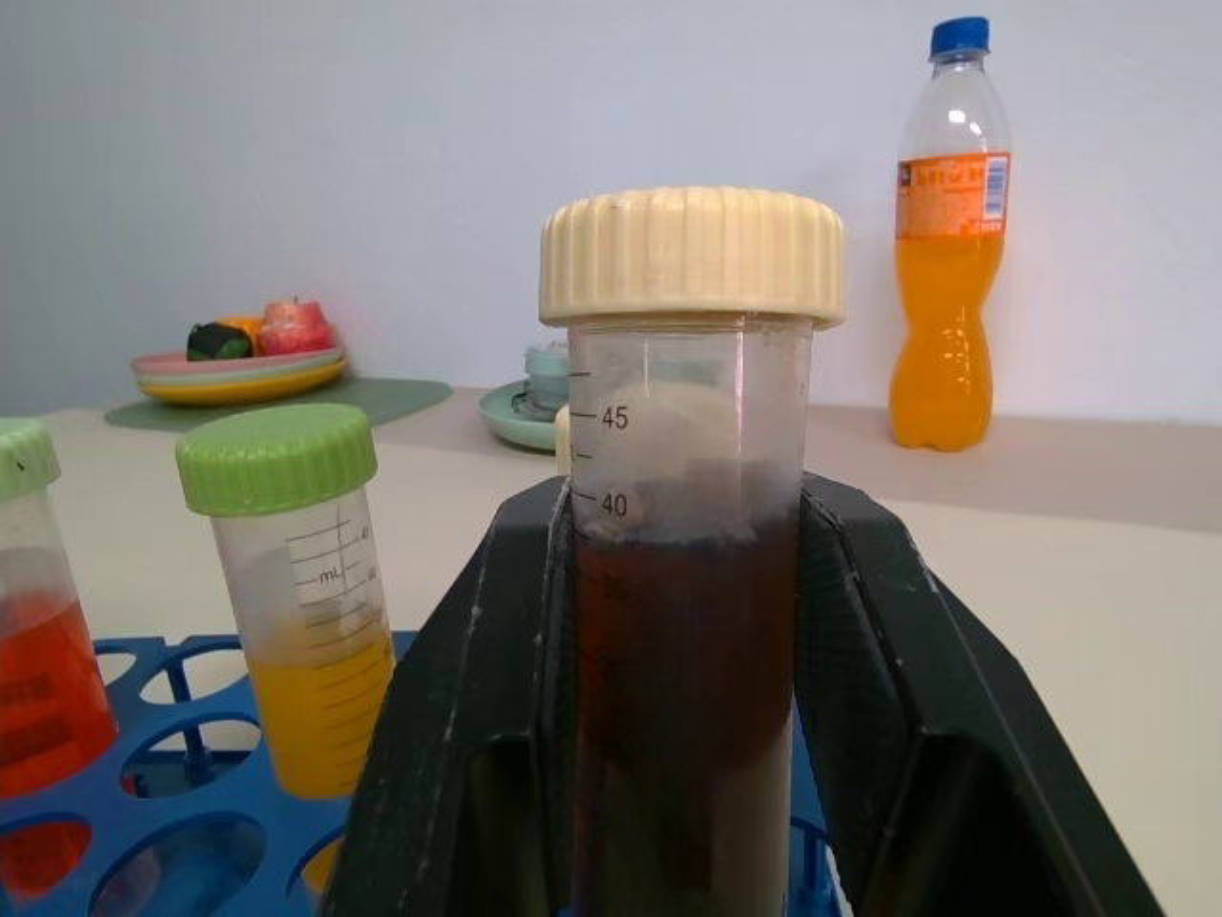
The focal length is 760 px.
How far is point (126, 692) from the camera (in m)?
0.185
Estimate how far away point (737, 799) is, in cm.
8.5
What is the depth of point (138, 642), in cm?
21.5
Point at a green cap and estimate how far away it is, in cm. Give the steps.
Pixel: (273, 459)
Opposite edges: (182, 478), (371, 440)
Apparent span = √((371 - 182)² + (478 - 440)²) = 193 px
Actual span ≈ 3.3 cm
Depth = focal length × actual span / apparent span = 760 × 3.3 / 193 = 13.0 cm
